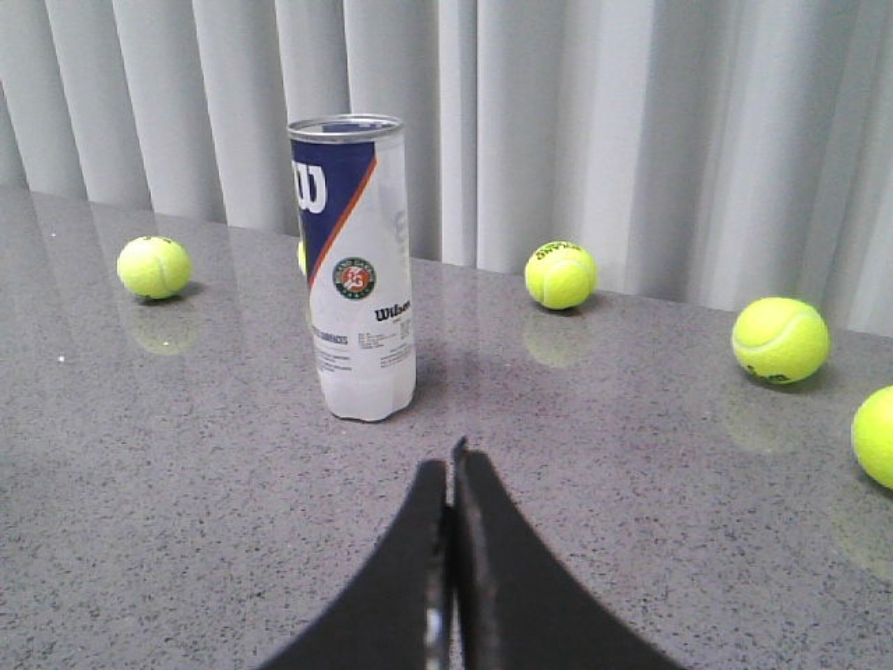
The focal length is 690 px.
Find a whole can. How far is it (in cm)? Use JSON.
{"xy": [349, 161], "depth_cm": 41.5}
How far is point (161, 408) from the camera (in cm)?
53.4
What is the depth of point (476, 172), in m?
0.758
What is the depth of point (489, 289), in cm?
74.2
